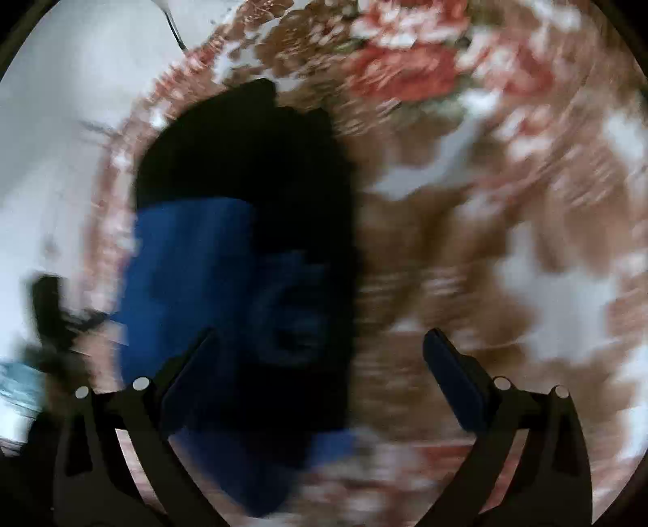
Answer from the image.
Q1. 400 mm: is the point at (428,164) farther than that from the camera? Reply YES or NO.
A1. NO

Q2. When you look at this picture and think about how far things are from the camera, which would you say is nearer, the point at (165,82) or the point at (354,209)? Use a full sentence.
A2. Weighing the point at (165,82) against the point at (354,209) for camera distance, the nearer is the point at (354,209).

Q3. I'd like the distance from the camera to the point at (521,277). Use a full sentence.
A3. The camera is separated from the point at (521,277) by 134 mm.

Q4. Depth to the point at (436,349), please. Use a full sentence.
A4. The scene depth at the point at (436,349) is 97 mm.

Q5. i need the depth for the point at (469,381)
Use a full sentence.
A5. The camera sees the point at (469,381) at a depth of 67 mm.

